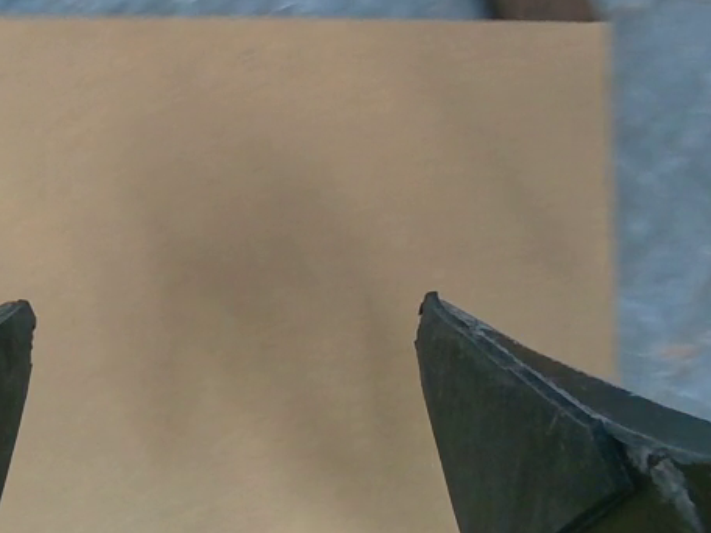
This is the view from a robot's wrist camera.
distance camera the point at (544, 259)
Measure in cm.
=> 22.1 centimeters.
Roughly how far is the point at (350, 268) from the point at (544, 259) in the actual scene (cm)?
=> 5.9 centimeters.
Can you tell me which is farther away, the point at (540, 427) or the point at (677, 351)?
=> The point at (677, 351).
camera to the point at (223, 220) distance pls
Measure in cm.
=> 21.6 centimeters.
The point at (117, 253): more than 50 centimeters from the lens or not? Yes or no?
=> No.
